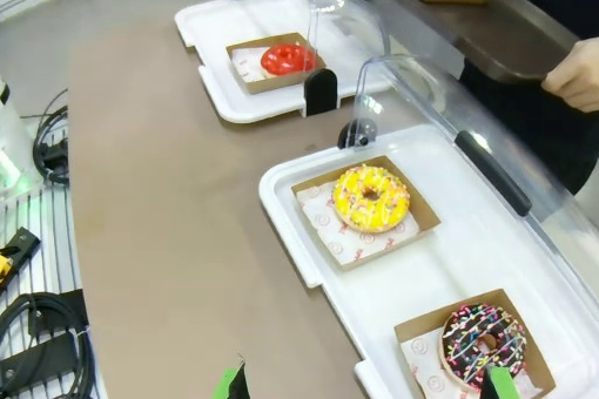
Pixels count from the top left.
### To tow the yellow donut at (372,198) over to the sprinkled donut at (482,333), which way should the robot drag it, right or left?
right

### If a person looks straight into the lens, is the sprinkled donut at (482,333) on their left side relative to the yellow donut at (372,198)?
yes

